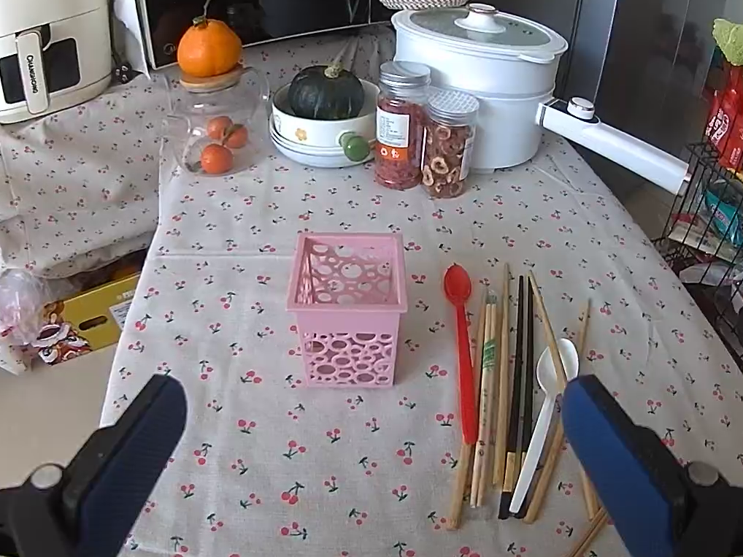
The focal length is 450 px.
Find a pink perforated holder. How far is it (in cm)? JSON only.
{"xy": [347, 316], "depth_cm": 28.5}
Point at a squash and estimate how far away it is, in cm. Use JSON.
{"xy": [326, 115], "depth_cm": 54.2}
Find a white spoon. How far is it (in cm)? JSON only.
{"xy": [549, 395], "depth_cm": 32.4}
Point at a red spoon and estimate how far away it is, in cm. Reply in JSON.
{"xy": [463, 349], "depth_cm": 36.3}
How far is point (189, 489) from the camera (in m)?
0.27
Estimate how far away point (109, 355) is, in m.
0.70
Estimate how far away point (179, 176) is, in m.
0.56
